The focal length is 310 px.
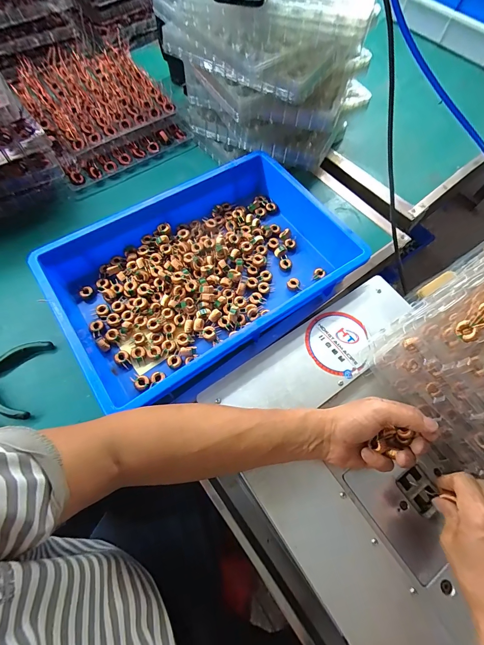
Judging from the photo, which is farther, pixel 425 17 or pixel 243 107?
pixel 425 17

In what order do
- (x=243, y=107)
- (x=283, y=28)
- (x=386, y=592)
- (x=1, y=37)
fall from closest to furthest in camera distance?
(x=386, y=592)
(x=283, y=28)
(x=243, y=107)
(x=1, y=37)

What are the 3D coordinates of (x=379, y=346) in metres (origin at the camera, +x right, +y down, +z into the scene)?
(0.188, 0.032, 0.417)

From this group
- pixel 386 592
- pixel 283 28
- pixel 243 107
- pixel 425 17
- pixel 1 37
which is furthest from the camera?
pixel 425 17

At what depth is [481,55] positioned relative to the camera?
810 millimetres

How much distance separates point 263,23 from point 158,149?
0.940 feet

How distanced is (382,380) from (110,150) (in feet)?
2.116

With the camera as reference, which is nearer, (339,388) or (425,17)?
(339,388)

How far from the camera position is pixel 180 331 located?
1.548 feet

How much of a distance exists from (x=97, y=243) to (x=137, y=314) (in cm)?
13.3

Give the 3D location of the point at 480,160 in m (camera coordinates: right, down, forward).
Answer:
(0.518, -0.351, 0.663)

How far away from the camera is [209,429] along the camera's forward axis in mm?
333

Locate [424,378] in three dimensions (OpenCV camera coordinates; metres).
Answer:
(0.222, 0.069, 0.372)

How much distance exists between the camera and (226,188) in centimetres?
55.8

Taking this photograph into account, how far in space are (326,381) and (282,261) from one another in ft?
0.726

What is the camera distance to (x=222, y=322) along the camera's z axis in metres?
0.478

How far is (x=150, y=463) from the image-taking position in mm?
320

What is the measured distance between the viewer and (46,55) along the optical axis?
2.235ft

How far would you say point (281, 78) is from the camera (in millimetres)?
492

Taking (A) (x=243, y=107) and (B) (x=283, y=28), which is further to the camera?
(A) (x=243, y=107)

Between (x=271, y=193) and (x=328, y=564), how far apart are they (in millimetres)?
563

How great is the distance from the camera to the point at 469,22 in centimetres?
79.5

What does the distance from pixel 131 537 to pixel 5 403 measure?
0.260 meters
